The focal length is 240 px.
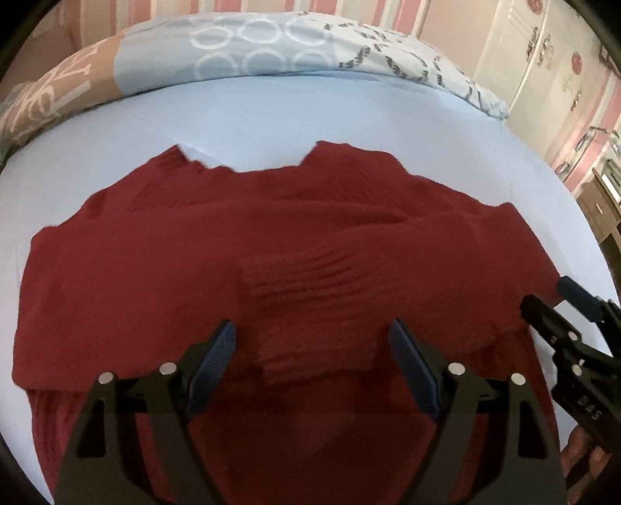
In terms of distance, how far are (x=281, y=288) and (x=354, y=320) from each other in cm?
4.1

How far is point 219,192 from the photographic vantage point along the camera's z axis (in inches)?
6.43

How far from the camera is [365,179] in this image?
0.190m

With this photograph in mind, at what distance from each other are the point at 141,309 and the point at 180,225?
0.059 meters

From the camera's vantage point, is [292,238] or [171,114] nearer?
[292,238]

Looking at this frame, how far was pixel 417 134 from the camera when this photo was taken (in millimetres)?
301

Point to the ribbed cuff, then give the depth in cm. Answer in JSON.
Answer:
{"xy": [306, 287], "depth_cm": 12.2}

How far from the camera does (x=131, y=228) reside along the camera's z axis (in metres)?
0.130

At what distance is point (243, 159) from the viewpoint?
208mm

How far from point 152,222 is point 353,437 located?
0.177m

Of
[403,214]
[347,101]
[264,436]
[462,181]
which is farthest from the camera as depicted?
[347,101]

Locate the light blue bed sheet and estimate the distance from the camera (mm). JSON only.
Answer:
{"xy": [310, 116], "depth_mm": 278}

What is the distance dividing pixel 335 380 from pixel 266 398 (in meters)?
0.035

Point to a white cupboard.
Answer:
(543, 58)

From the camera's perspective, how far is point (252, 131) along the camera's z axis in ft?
0.789

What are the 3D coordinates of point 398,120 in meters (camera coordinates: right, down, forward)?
(0.140, -0.214, 0.318)

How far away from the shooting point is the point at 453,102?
466 millimetres

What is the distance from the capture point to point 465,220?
0.161 m

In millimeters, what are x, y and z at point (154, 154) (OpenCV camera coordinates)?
(-170, -110, 204)

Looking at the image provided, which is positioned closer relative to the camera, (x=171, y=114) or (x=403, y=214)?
(x=403, y=214)

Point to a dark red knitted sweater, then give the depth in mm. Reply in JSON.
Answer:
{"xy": [163, 272], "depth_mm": 117}
